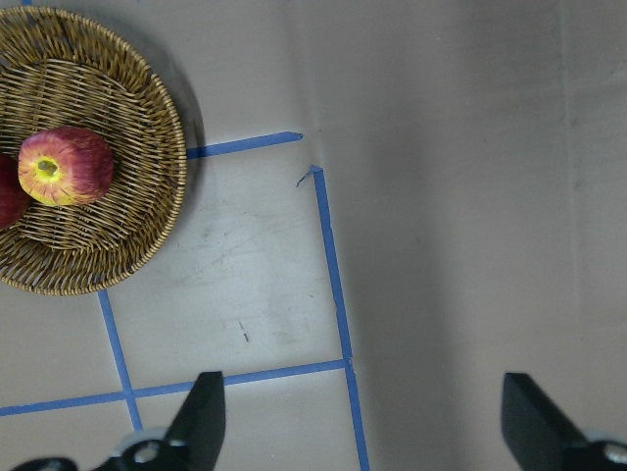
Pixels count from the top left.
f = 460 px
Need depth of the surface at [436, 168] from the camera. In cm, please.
Estimated at 44 centimetres.

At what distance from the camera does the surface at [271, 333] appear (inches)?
19 inches from the camera.

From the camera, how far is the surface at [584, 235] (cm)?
Close to 45 centimetres.

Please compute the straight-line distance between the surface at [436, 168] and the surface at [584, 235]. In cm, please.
Estimated: 16 centimetres.

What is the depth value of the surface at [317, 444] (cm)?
51 centimetres, roughly.

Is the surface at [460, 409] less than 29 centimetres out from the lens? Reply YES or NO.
NO.

